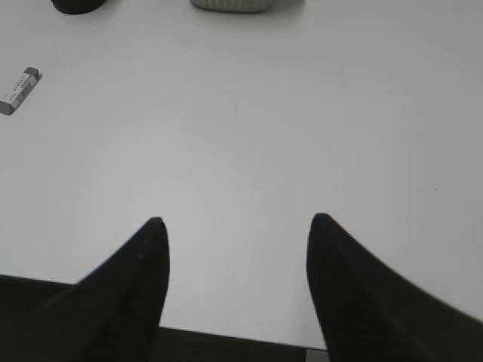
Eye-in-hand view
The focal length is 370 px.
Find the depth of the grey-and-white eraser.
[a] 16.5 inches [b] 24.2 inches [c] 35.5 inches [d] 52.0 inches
a

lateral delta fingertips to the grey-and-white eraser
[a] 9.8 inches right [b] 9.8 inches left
b

